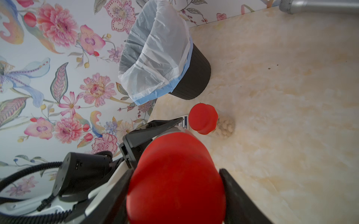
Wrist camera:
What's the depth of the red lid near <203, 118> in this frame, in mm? About 298 mm.
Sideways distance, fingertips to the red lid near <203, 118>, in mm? Right 64 mm.
